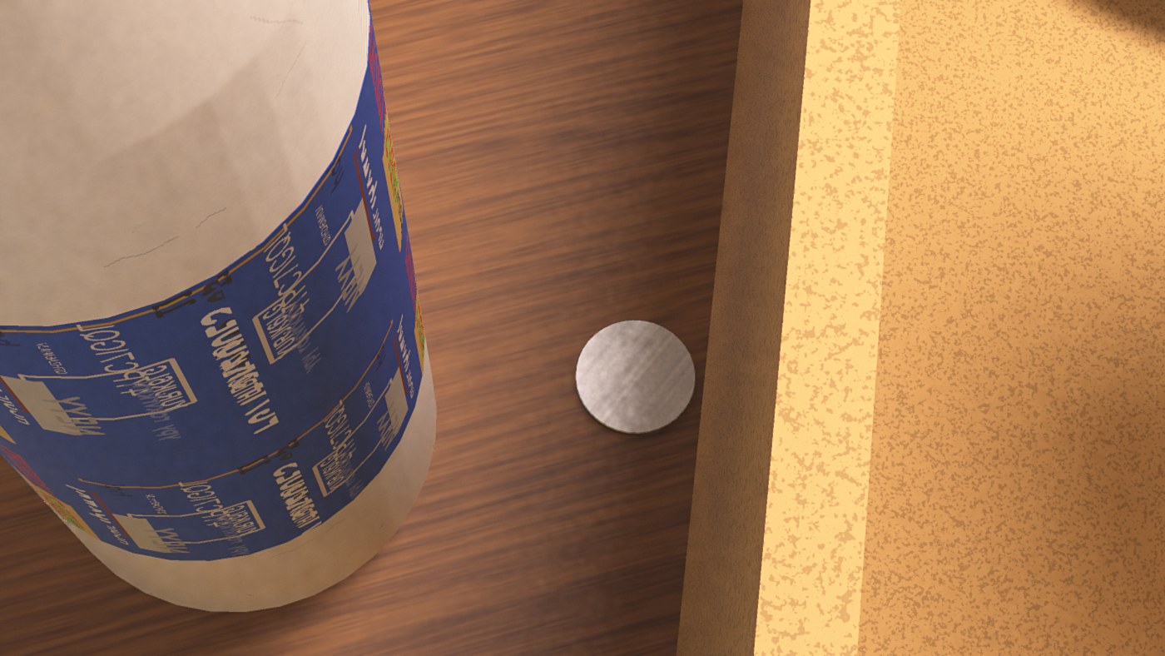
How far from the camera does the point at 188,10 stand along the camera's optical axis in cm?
17.9

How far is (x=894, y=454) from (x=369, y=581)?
104 millimetres

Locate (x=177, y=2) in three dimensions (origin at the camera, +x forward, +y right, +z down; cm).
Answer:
(17.8, -3.8, -3.1)

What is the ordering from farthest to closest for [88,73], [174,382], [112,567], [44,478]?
[112,567], [44,478], [174,382], [88,73]

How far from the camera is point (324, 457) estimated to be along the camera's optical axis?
294mm

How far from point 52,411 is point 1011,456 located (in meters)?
0.196

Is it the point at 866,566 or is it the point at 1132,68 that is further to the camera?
the point at 1132,68

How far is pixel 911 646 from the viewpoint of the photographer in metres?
0.352

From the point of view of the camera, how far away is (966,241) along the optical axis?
0.382 meters

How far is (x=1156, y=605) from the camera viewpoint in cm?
35.5

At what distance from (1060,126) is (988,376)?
0.059m

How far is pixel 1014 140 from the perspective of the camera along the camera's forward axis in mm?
390

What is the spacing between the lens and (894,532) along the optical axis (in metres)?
0.359

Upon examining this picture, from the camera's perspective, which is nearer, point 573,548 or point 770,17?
point 770,17

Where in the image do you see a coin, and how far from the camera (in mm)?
(635, 377), 371 mm

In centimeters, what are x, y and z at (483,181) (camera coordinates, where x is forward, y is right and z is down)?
(38.8, -2.0, -3.0)

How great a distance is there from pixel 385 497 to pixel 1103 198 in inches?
6.34

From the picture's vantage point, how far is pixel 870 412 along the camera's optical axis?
192mm
